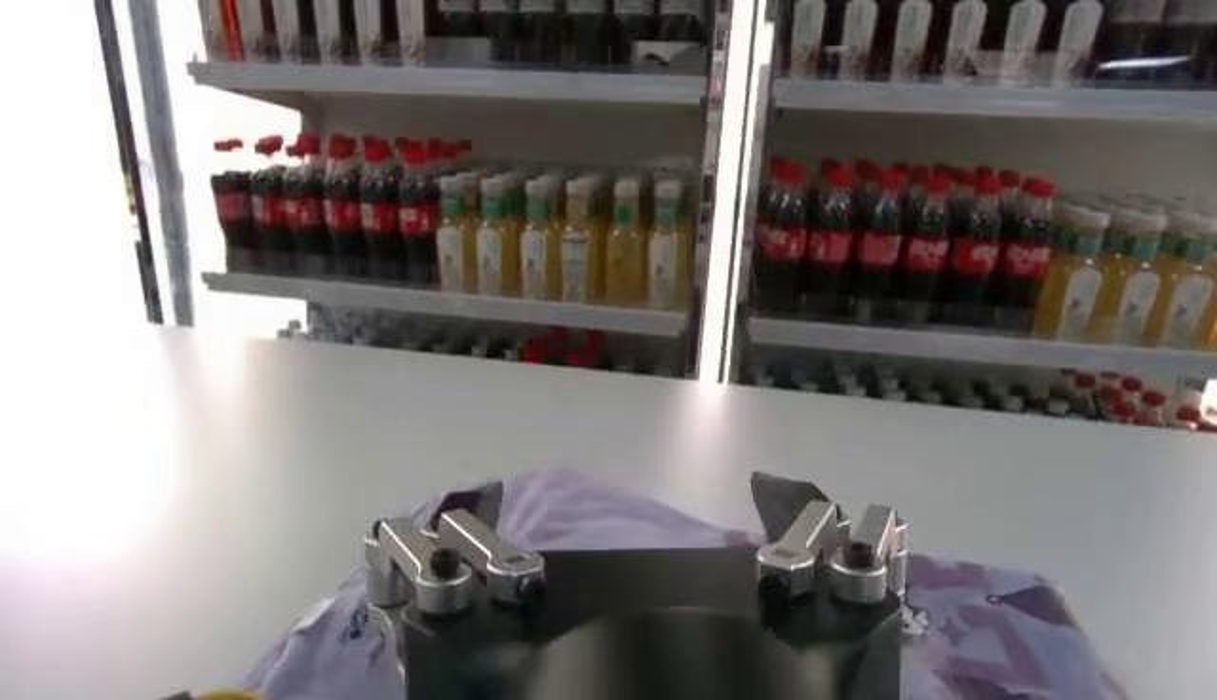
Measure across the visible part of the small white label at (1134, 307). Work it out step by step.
Real size ≈ 10.4 cm
Endpoints: (1123, 342), (1146, 272)
Size in pixels = √((1146 − 1123)² + (342 − 272)²) = 74 px
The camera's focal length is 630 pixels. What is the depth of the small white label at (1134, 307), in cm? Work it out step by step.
Depth = focal length × real size ÷ size in pixels = 630 × 10.4 ÷ 74 = 88.5 cm
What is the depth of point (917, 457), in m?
0.387
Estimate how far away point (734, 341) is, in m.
0.935
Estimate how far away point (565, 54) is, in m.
1.004
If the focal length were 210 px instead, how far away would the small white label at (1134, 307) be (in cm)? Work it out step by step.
Depth = focal length × real size ÷ size in pixels = 210 × 10.4 ÷ 74 = 29.5 cm
